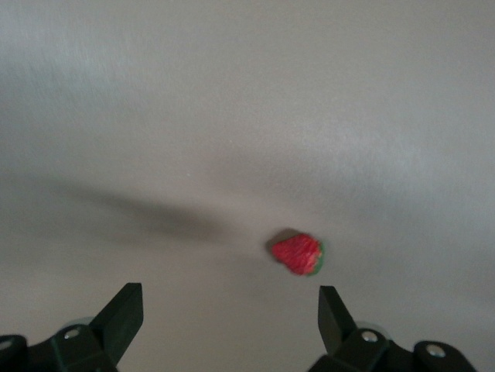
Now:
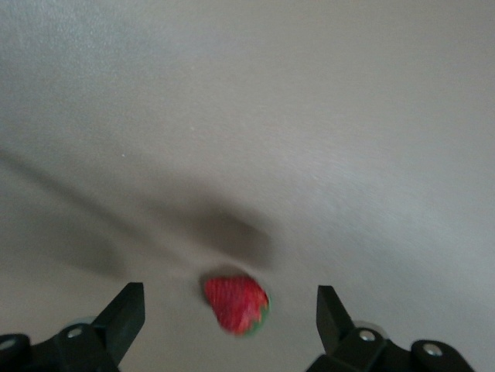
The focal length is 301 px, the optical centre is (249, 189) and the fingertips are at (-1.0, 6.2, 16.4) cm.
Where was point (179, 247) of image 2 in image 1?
[246, 221]
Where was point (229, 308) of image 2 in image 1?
[295, 258]
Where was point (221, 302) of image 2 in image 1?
[286, 255]
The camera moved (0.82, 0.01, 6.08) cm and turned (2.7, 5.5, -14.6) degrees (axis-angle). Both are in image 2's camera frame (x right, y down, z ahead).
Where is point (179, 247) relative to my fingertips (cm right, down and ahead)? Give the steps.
In image 1: (246, 221)
Lens distortion: small
Without the rotation = (246, 221) rotated by (-2.7, -5.5, 14.6) degrees = (207, 230)
Disparity in x = 207 - 179 = 28 px
Pixels from centre = 207 - 249 = -42 px
Depth = (focal length * move right - pixels from centre * move ahead) / disparity = (301 * 0.82 - (-42) * 6.08) / 28 = (246.82 - (-255.36)) / 28 = 502.18 / 28 = 17.9 cm
Right of the camera = (x - centre x) * depth / focal length = (179 - 249) * 17.9 / 301 = -4.2 cm
Down from the camera = (y - centre y) * depth / focal length = (247 - 189) * 17.9 / 301 = 3.4 cm
Offset = (right, down, depth) - fingertips = (-4.2, 3.4, 17.9) - (-1.0, 6.2, 16.4) = (-3.2, -2.8, 1.5) cm
Is that point where the fingertips would close? no
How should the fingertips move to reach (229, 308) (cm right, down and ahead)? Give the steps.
In image 1: (295, 258)
Lens distortion: small
Without the rotation = (295, 258) rotated by (-2.7, -5.5, 14.6) degrees = (246, 278)
Disparity in y = 278 - 308 = -30 px
Pixels from centre = 278 - 189 = 89 px
Depth = (focal length * move down - pixels from centre * move ahead) / disparity = (301 * 0.01 - 89 * 6.08) / (-30) = (3.01 - 541.12) / (-30) = -538.11 / (-30) = 17.9 cm
Right of the camera = (x - centre x) * depth / focal length = (229 - 249) * 17.9 / 301 = -1.2 cm
Down from the camera = (y - centre y) * depth / focal length = (308 - 189) * 17.9 / 301 = 7.1 cm
Offset = (right, down, depth) - fingertips = (-1.2, 7.1, 17.9) - (-1.0, 6.2, 16.4) = (-0.2, 0.9, 1.5) cm
Is that point where the fingertips would close? maybe
